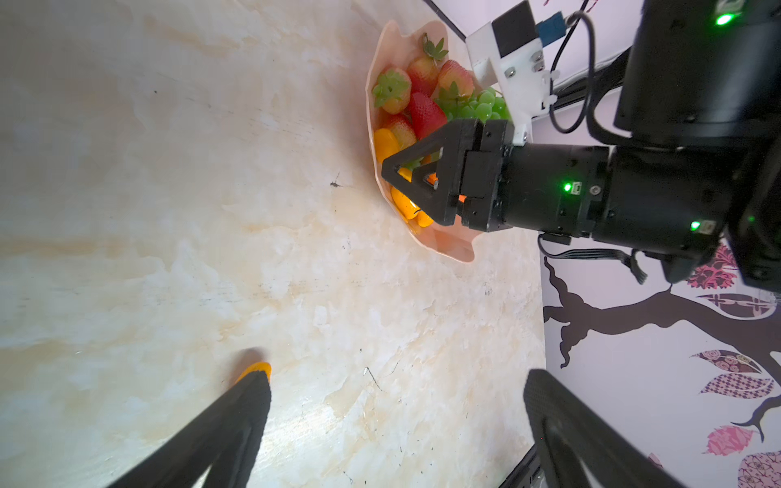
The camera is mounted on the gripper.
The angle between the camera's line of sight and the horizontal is 46°.
